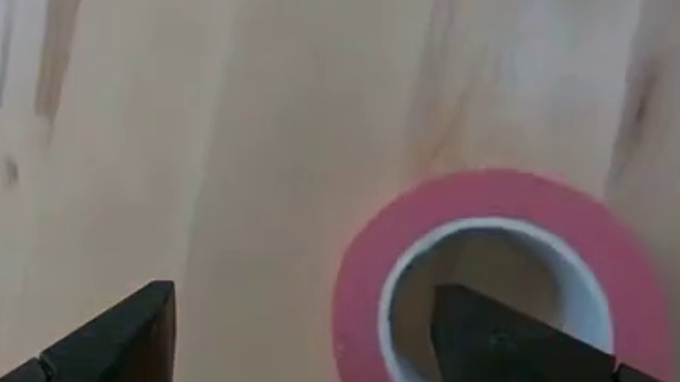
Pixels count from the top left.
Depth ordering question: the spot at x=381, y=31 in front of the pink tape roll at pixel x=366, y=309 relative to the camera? nope
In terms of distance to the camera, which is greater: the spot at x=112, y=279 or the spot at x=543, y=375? the spot at x=112, y=279
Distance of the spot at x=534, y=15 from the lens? 14cm
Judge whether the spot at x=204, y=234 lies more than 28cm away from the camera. nope
